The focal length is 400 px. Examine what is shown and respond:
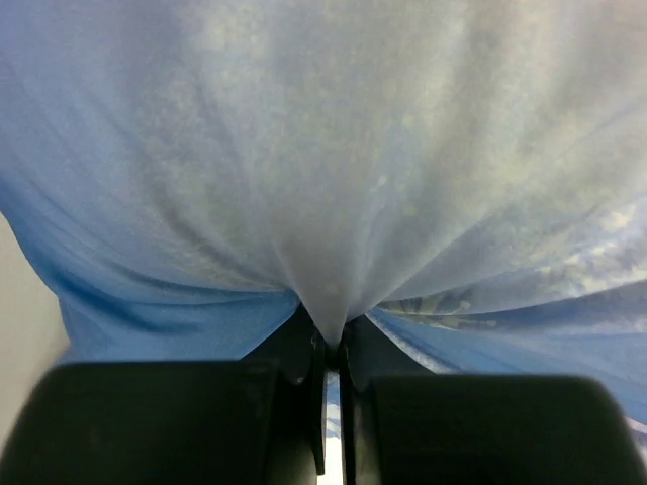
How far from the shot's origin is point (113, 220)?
14.3 cm

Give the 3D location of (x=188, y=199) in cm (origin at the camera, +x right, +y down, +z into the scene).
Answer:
(-4.9, -1.5, 13.9)

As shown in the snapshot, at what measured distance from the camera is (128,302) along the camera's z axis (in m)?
0.155

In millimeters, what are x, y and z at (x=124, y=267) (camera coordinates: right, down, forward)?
(-78, 9, 150)

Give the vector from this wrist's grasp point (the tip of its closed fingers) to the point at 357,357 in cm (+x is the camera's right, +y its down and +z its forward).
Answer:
(0.5, 0.5, -6.7)

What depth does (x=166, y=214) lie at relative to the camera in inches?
5.55

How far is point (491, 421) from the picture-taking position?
31mm

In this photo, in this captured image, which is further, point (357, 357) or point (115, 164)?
point (115, 164)

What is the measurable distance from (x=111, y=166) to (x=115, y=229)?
2.3 cm

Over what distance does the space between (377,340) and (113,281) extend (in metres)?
0.112

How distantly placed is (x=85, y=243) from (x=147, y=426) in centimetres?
14.1

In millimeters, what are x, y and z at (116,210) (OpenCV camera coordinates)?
(-77, -12, 142)

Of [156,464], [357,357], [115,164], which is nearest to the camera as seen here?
[156,464]

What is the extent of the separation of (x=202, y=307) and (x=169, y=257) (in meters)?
0.023

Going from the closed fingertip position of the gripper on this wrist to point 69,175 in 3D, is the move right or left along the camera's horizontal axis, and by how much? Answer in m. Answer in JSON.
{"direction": "left", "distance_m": 0.093}

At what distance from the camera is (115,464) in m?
0.030

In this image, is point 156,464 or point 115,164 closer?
point 156,464

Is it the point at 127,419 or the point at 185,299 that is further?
the point at 185,299

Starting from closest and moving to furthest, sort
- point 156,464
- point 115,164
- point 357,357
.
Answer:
1. point 156,464
2. point 357,357
3. point 115,164

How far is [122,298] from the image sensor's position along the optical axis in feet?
0.506

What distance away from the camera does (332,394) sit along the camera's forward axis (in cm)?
11.5

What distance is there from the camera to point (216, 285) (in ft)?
0.486

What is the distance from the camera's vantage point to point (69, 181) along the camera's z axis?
0.460ft

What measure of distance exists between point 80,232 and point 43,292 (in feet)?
0.271

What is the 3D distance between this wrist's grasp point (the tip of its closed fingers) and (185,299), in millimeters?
56
